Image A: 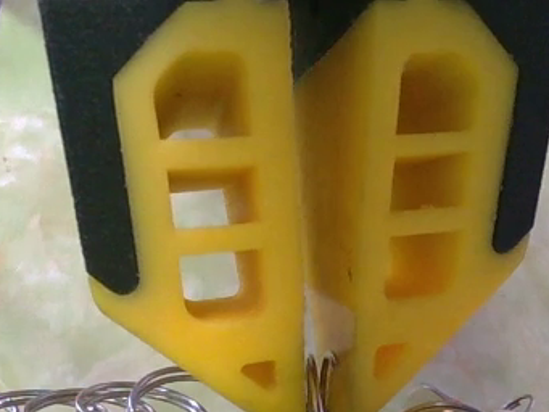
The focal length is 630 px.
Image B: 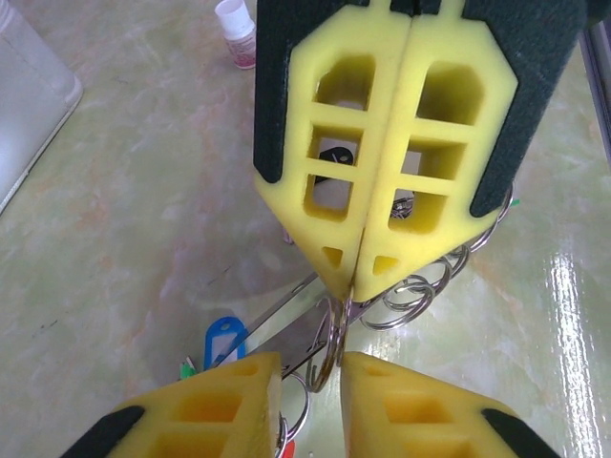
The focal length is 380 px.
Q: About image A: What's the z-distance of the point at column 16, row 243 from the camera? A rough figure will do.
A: 286 mm
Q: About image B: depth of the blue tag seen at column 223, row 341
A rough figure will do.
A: 209 mm
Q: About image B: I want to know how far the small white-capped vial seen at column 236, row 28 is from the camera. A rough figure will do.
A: 306 mm
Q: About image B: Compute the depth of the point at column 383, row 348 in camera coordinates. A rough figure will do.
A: 192 mm
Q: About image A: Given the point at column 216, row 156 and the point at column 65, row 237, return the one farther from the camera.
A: the point at column 65, row 237
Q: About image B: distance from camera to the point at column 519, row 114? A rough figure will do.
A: 64 mm
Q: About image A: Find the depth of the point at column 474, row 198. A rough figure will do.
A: 82 mm
